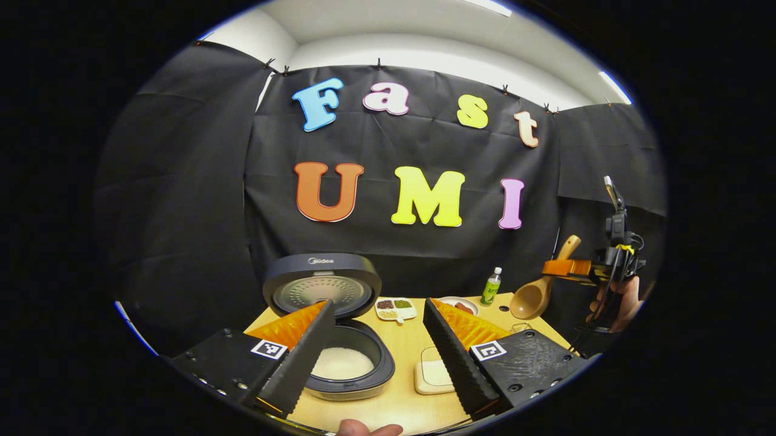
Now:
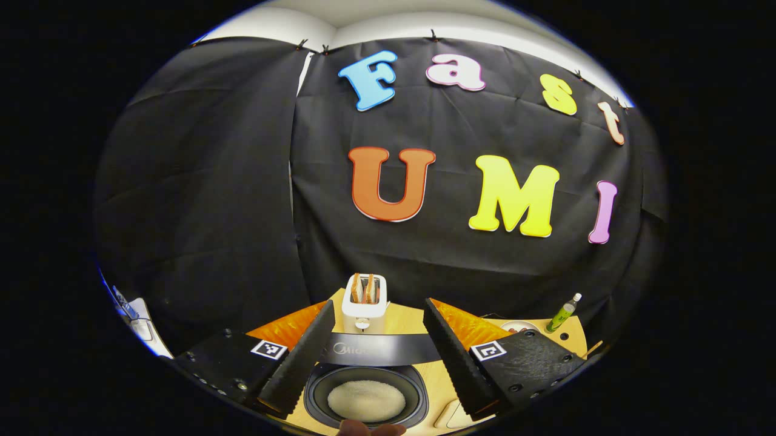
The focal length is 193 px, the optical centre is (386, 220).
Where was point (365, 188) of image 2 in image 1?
[308, 195]
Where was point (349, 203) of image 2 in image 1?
[294, 208]
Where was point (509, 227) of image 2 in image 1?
[424, 221]
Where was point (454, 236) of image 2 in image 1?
[382, 230]
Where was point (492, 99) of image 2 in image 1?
[412, 120]
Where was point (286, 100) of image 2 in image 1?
[246, 117]
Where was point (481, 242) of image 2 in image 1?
[405, 234]
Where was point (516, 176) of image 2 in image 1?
[427, 181]
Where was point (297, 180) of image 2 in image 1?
[249, 190]
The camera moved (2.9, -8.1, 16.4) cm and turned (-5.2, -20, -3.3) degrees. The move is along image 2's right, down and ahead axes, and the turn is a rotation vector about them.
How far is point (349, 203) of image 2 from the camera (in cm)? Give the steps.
Same point in image 1: (294, 208)
Lens distortion: too large to triangulate
Depth by eye ≈ 71.8 cm
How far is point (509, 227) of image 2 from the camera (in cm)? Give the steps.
Same point in image 1: (424, 221)
Lens distortion: too large to triangulate
Depth by eye ≈ 58.3 cm
